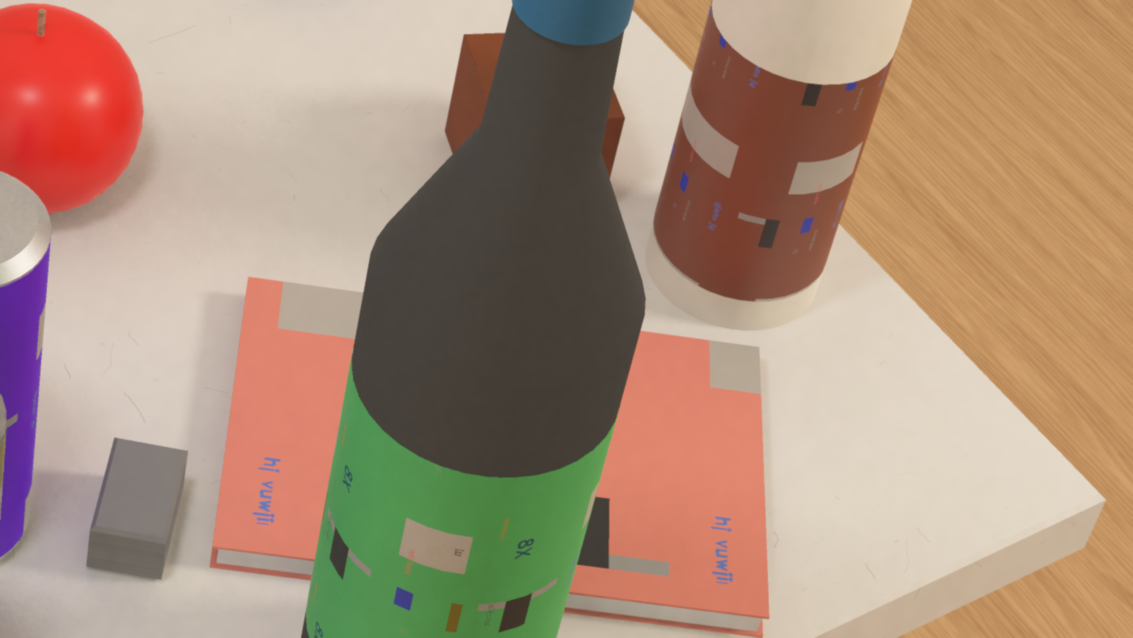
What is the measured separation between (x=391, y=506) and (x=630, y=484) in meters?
0.192

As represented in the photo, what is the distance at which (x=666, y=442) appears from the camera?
1037mm

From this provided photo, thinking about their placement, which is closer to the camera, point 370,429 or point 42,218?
point 370,429

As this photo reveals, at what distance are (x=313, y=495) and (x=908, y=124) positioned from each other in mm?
1432

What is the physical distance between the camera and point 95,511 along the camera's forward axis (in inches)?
37.80

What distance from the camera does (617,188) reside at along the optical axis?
3.736 ft

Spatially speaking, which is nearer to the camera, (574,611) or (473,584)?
(473,584)

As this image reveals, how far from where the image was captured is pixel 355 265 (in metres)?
1.086

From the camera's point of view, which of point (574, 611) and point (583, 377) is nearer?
point (583, 377)

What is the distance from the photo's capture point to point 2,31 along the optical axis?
1039 mm

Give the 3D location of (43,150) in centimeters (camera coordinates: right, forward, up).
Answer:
(-17.7, 103.1, 5.7)

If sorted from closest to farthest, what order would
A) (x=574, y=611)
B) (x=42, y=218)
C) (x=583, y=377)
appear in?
1. (x=583, y=377)
2. (x=42, y=218)
3. (x=574, y=611)

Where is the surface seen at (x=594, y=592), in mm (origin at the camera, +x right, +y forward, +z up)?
(9, 984, -88)

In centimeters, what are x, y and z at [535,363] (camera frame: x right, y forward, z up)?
(-0.8, 79.6, -1.2)

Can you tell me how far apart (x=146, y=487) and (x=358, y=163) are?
0.198 metres

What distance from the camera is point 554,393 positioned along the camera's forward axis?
31.61 inches

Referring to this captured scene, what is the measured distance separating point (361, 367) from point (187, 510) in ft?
0.601

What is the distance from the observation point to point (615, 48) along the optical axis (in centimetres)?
75.5

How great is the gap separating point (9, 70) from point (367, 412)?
10.32 inches

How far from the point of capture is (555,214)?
2.562ft

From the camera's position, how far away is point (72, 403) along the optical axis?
3.334 ft

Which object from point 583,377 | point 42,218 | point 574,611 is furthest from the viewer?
point 574,611

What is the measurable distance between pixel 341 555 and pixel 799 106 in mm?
248
